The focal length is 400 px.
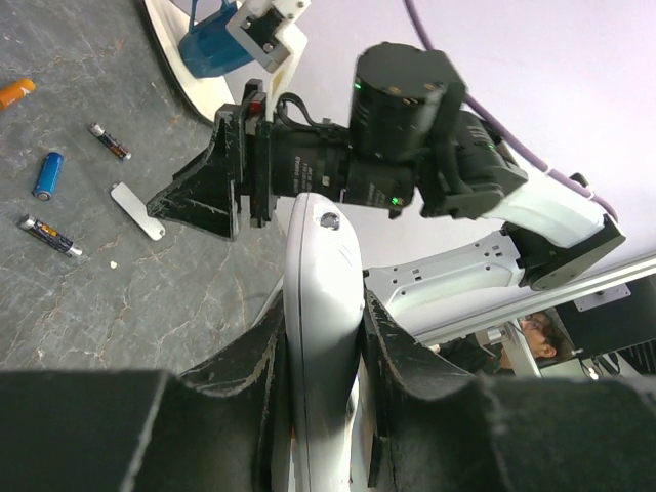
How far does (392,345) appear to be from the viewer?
3.61 inches

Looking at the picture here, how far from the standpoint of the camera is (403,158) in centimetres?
28.1

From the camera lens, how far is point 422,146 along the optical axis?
0.283m

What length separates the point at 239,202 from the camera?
0.304 metres

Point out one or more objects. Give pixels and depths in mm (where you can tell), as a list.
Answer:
- orange battery (12, 92)
- remote control (322, 297): 108 mm

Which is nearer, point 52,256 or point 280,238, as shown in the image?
point 52,256

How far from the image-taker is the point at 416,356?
0.283ft

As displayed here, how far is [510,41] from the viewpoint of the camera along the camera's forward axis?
0.700m

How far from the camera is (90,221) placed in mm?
323

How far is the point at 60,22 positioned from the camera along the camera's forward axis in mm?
380

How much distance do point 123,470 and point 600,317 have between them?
1110mm

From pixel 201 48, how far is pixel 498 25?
0.503m

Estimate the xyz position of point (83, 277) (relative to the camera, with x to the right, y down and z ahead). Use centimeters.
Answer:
(-18.6, 2.2, 29.5)

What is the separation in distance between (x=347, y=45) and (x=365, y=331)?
0.728 metres

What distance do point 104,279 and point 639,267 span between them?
35.86 inches

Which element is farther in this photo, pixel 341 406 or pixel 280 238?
pixel 280 238

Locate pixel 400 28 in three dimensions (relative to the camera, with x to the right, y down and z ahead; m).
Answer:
(0.117, -0.387, 0.706)

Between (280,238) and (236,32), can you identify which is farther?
(280,238)
